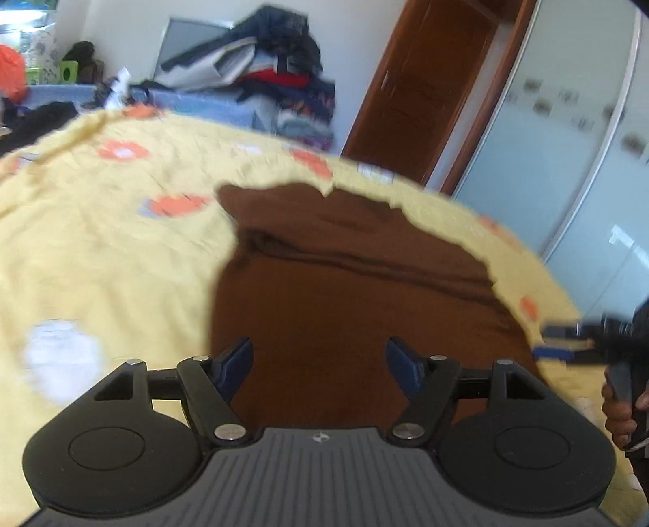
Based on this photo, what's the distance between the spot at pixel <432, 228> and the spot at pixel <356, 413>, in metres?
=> 0.46 metres
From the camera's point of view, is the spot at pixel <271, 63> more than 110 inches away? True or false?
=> False
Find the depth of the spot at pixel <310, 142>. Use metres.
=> 2.03 metres
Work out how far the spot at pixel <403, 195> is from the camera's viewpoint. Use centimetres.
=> 67 centimetres
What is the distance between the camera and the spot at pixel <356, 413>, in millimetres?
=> 198 millimetres
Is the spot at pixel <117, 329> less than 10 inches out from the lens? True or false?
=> True
